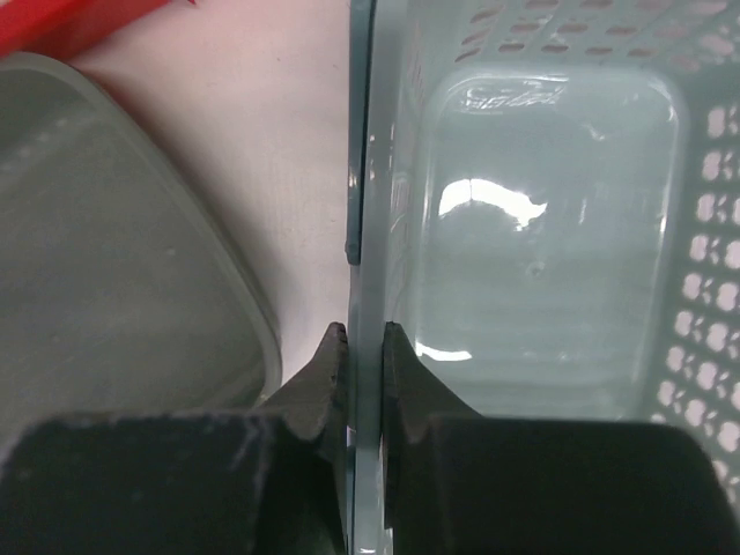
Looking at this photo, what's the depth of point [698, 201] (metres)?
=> about 0.249 metres
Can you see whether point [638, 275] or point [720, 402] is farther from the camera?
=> point [638, 275]
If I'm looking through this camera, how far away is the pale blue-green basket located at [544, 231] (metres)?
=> about 0.269 metres
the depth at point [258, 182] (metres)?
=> about 0.299 metres
